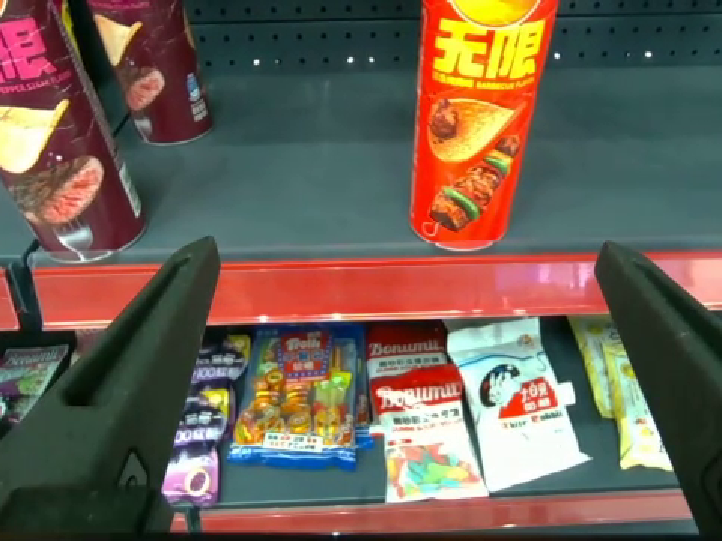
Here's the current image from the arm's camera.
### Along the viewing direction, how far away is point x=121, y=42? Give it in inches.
14.3 inches

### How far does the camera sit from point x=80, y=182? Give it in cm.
27.9 centimetres

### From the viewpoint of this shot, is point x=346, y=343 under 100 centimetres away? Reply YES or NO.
YES

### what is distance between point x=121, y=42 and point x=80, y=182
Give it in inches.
5.7 inches

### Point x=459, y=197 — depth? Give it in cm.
28.0 centimetres

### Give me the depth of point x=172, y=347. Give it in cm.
9.6 centimetres

